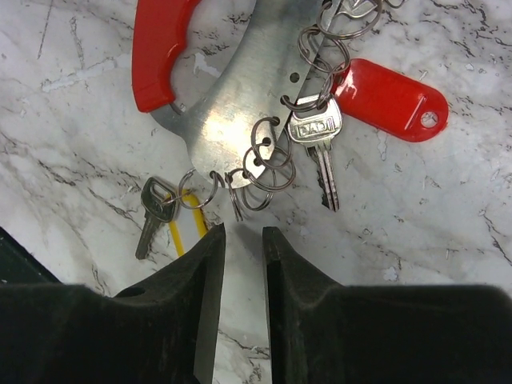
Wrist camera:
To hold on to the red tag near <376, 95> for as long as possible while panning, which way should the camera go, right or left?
right
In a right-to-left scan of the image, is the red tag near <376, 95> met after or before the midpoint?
before
